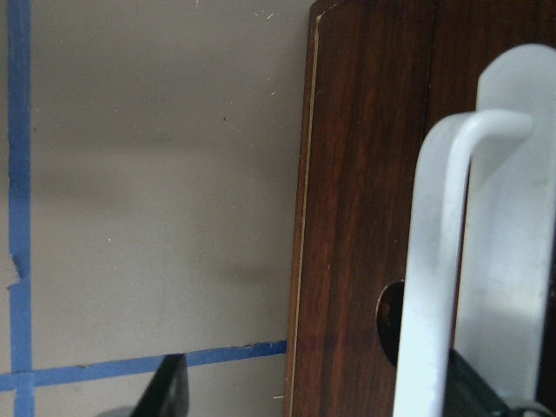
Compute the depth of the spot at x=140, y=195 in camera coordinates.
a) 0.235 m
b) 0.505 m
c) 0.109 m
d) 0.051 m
a
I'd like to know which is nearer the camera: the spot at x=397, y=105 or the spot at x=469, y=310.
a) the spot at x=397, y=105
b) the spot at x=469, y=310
b
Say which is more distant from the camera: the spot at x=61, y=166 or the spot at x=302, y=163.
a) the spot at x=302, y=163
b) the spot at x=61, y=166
a
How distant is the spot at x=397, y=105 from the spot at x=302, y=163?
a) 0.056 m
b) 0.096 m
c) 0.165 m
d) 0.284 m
b
